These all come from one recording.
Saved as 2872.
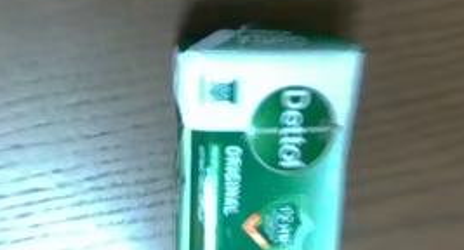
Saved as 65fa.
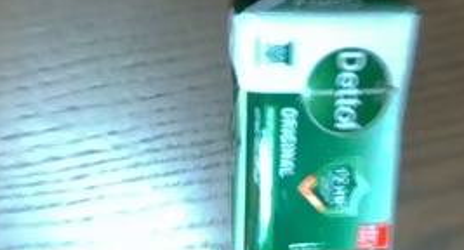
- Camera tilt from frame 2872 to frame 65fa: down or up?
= down
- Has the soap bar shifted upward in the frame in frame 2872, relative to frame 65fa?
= no
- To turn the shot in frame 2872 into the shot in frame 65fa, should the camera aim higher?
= no
